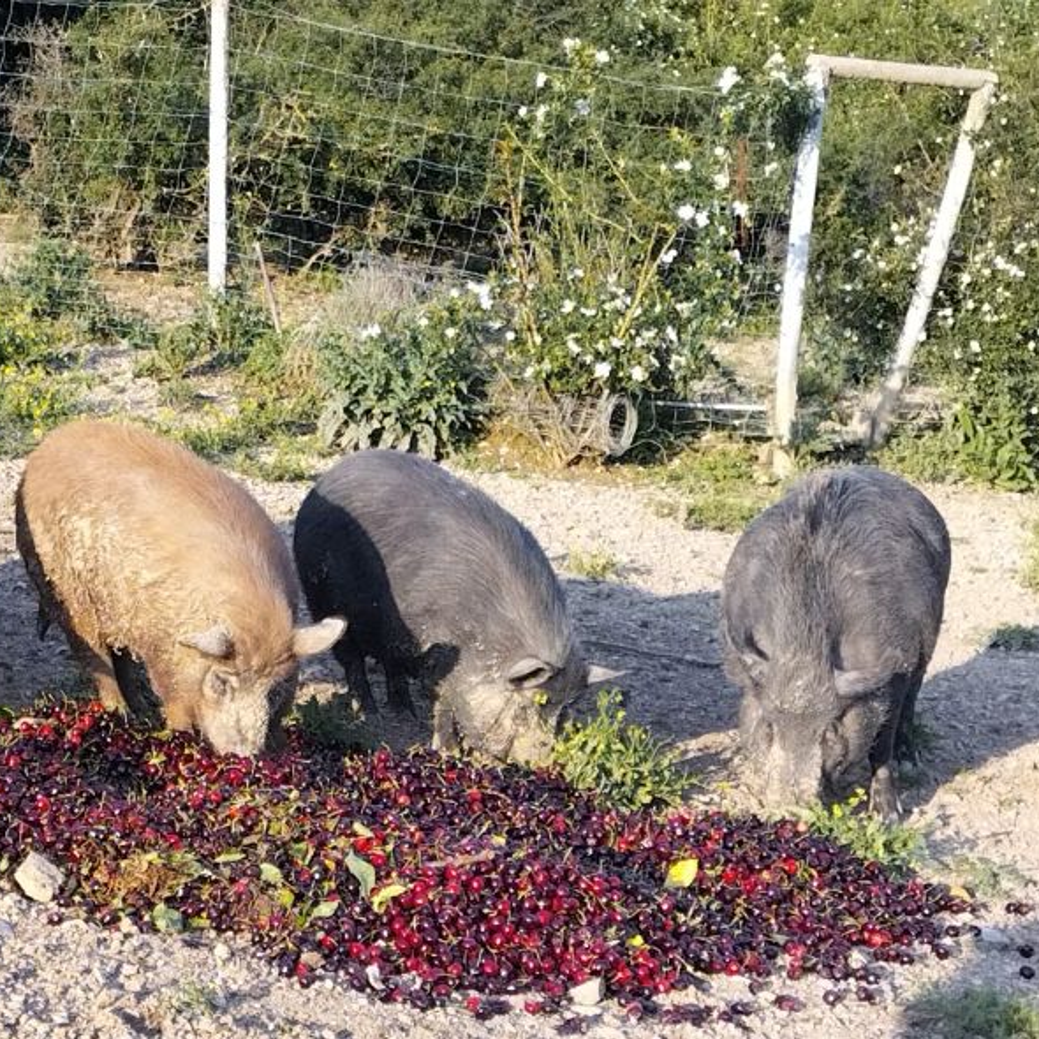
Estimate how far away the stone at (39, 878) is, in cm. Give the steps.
Edge pixels: (19, 863), (60, 897)
Real size: about 16.9 cm
Size in pixels = sqrt((60 - 19)^2 + (897 - 863)^2) = 53 px
Focal length: about 1830 px
Depth = focal length * real size / size in pixels = 1830 * 16.9 / 53 = 583.5 cm
